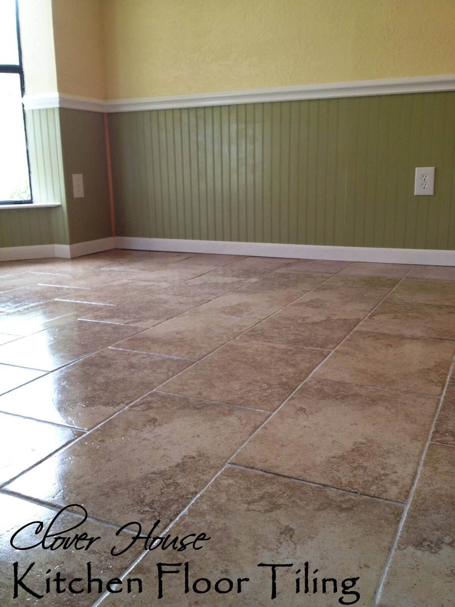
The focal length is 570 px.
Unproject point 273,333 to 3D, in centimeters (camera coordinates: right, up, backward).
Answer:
(19, -12, -233)

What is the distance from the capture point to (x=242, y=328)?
7.91 ft

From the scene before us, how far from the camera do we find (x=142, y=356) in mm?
2080

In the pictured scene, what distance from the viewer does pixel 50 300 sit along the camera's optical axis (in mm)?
3008

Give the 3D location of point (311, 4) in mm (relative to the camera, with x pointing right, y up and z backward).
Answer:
(568, 2018, -3859)

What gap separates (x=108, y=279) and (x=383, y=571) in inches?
112

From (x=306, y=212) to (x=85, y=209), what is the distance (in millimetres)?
1770

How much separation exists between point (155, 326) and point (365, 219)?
2099 millimetres

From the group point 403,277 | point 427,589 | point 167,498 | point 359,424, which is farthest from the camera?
point 403,277

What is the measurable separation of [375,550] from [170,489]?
438 millimetres

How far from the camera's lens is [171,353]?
2.11 m

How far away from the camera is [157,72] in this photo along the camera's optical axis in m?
4.44

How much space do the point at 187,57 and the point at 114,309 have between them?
2442mm

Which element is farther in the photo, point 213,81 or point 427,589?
point 213,81

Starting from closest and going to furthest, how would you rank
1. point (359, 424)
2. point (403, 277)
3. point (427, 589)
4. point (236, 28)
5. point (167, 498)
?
point (427, 589), point (167, 498), point (359, 424), point (403, 277), point (236, 28)

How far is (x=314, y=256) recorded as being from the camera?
4191mm

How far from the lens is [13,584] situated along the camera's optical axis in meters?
0.94

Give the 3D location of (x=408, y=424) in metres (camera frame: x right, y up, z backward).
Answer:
(0.48, -0.32, -1.50)

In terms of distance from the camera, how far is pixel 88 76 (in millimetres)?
4480

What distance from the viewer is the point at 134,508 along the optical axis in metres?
1.15

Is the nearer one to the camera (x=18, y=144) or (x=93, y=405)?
(x=93, y=405)

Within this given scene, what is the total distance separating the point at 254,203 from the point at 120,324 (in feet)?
6.91
